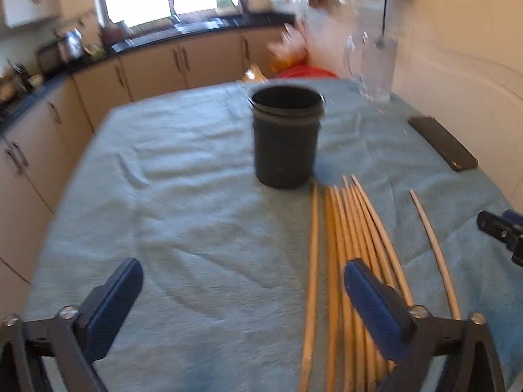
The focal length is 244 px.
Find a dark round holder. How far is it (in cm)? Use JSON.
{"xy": [287, 140], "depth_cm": 23.8}
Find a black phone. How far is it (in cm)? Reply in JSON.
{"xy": [443, 142], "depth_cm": 32.9}
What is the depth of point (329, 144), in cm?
34.7
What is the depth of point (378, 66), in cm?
42.4
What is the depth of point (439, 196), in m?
0.254
